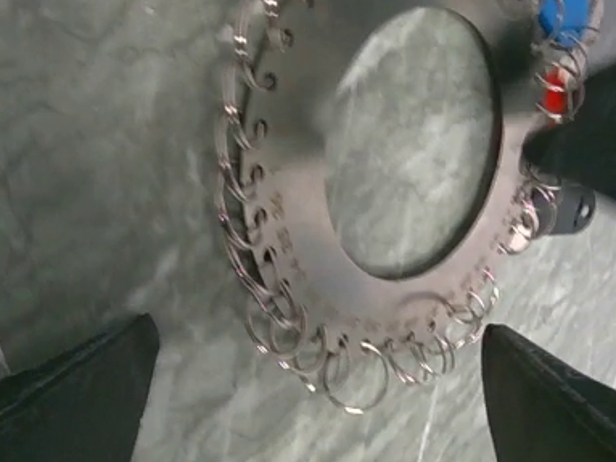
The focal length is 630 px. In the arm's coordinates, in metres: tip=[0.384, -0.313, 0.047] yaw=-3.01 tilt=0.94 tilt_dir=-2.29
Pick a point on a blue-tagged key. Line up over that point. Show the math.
Blue-tagged key: pixel (562, 23)
Going straight down, the gripper lands at: (235, 296)
Error right in the image ≈ 0.150 m
Error up in the image ≈ 0.075 m
Image right, in the arm's axes = (cos(yaw), sin(yaw)) = (cos(-3.01), sin(-3.01)) = (-0.991, -0.131)
Image up, in the arm's axes = (-sin(yaw), cos(yaw)) = (0.131, -0.991)
Move = error right × image right + error up × image up = 0.150 × (-0.991, -0.131) + 0.075 × (0.131, -0.991) = (-0.139, -0.094) m
Target = tip + move = (0.384, -0.313) + (-0.139, -0.094) = (0.245, -0.407) m
Distance to move = √((-0.139)² + (-0.094)²) = 0.168 m
Lined up to begin with (within 0.02 m)? 0.168 ≥ 0.02, so no
